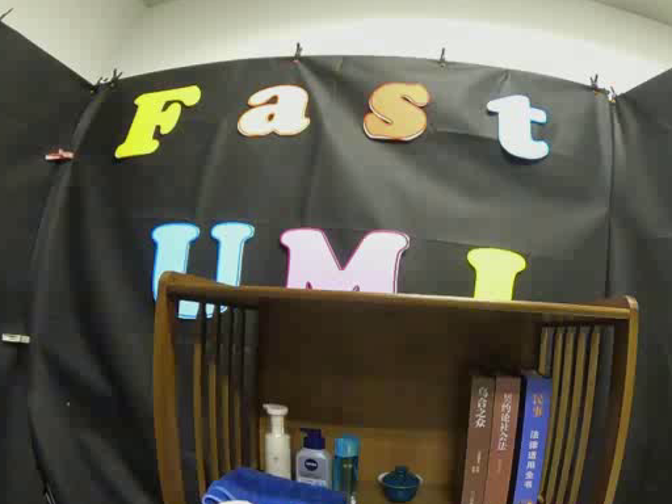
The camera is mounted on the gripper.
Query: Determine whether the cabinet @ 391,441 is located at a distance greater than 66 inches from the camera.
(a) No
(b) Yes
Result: a
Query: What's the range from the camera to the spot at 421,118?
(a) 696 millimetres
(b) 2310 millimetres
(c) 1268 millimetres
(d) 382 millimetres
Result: c
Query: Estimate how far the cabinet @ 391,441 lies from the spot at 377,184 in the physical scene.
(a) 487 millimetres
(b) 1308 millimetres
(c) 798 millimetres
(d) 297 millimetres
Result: c
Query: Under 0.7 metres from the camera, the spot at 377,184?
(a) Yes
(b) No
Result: b
